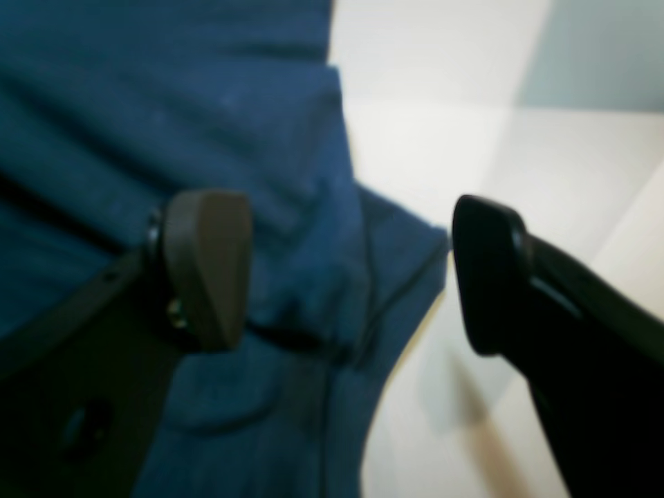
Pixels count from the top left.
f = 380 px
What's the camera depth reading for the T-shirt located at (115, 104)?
15.6 centimeters.
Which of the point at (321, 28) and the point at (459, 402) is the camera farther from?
The point at (459, 402).
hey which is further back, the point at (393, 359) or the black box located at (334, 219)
Not in view.
